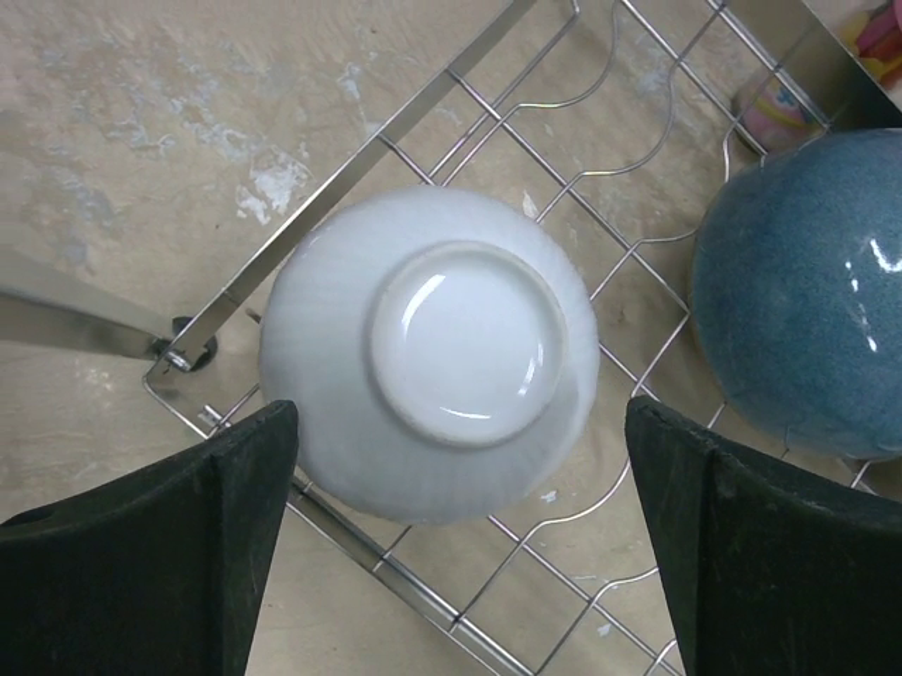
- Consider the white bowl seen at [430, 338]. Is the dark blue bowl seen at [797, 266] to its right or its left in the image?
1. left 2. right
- 2
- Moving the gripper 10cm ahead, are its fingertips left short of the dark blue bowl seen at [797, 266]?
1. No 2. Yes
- 1
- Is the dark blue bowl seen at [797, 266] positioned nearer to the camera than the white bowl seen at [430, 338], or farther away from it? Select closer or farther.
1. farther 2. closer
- 1
